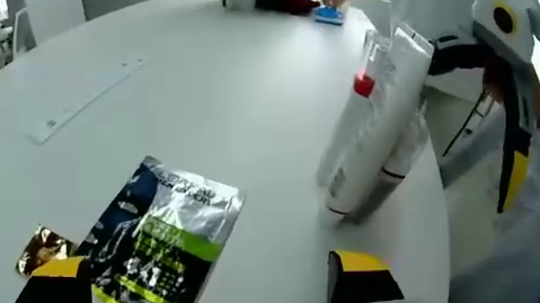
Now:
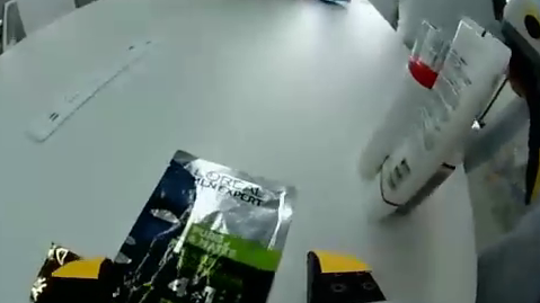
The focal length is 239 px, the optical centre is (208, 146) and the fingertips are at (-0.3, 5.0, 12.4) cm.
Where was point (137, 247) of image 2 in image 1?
[104, 231]
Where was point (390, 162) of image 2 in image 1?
[333, 170]
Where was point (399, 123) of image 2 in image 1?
[344, 132]
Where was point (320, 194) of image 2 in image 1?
[270, 199]
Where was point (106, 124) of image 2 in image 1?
[94, 132]
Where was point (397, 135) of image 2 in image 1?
[342, 144]
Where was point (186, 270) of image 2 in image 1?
[139, 253]
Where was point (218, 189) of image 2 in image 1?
[175, 189]
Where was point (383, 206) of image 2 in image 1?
[331, 214]
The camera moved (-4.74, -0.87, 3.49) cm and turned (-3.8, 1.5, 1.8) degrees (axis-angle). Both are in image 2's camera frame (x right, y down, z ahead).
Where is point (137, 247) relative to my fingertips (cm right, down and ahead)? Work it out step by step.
Match in image 1: (104, 231)
Lens distortion: too large to triangulate
Depth ≈ 17.1 cm
Right of the camera ≈ -5.6 cm
Down from the camera ≈ 8.0 cm
Offset = (right, down, depth) − fingertips = (-5.6, 8.0, 17.1) − (-0.3, 5.0, 12.4) = (-5.3, 3.0, 4.7) cm
Would the fingertips close on that exact spot? no
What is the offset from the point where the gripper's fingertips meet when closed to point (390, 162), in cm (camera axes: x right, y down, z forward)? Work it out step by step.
Match in image 1: (333, 170)
Lens distortion: too large to triangulate
Depth ≈ 15.6 cm
Right of the camera ≈ 15.2 cm
Down from the camera ≈ 1.4 cm
Offset = (right, down, depth) − fingertips = (15.2, 1.4, 15.6) − (-0.3, 5.0, 12.4) = (15.5, -3.6, 3.2) cm
Would the fingertips close on that exact spot? no
